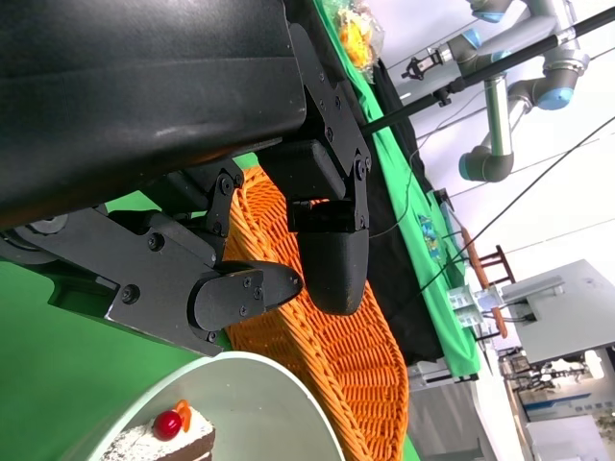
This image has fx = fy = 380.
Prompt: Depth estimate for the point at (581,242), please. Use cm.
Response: 187.9 centimetres

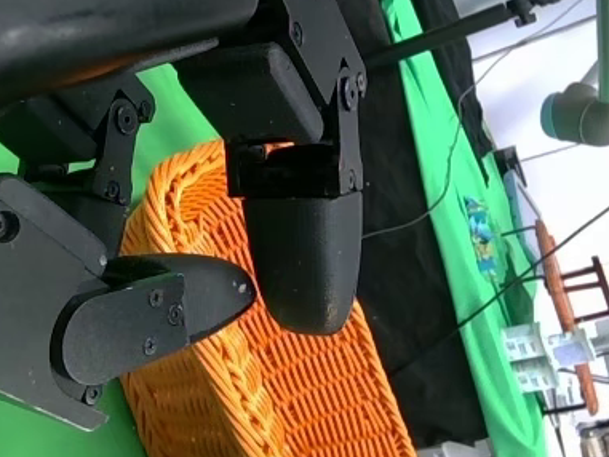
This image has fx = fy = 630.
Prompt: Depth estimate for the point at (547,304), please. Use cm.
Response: 122.9 centimetres

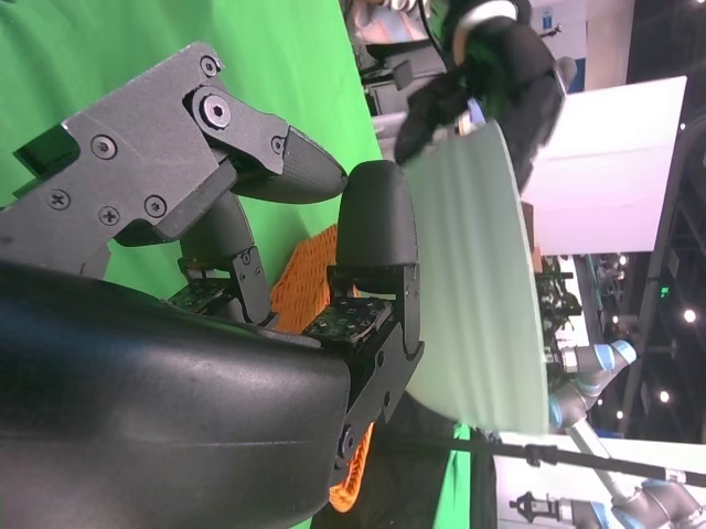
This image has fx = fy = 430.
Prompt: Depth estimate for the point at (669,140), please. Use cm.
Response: 215.6 centimetres

